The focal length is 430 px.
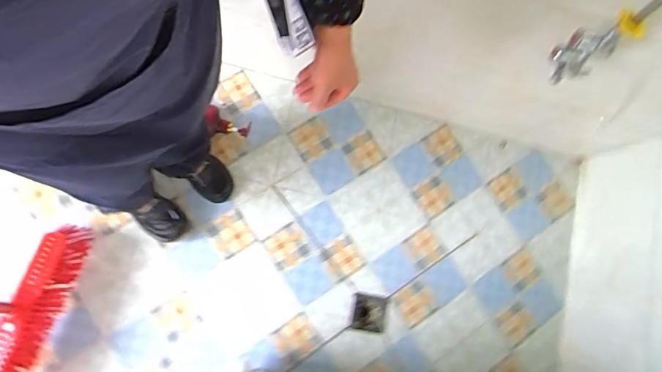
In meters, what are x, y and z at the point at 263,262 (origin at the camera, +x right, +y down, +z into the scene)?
(-0.173, 0.198, 1.125)

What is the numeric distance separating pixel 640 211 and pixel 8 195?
1556 mm

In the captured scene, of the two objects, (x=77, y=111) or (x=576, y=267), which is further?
(x=576, y=267)

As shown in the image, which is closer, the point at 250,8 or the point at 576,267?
the point at 250,8

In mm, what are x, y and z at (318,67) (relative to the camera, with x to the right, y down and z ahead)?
(-15, -141, 514)

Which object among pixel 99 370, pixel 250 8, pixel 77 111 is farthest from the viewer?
pixel 99 370

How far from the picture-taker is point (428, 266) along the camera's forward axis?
117.6 centimetres

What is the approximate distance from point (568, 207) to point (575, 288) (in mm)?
234

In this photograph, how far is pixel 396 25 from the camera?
0.912 m

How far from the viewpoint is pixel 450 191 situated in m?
1.254

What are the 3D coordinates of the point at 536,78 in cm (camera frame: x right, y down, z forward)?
(43.4, -22.7, 92.0)

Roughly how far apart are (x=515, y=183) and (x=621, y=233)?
0.946ft

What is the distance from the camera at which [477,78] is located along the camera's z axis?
98.8 centimetres

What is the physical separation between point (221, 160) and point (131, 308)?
42.1 cm

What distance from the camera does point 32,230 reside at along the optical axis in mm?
1029

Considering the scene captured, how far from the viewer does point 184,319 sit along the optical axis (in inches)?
41.93

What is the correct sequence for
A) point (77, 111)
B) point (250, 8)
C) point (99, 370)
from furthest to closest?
point (99, 370) > point (250, 8) > point (77, 111)

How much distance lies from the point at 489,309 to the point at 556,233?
317 millimetres

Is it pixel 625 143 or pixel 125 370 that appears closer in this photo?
pixel 125 370

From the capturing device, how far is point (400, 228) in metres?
1.208

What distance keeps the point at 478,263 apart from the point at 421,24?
682 millimetres

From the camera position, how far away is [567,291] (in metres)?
1.227

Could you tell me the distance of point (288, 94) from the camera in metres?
1.197
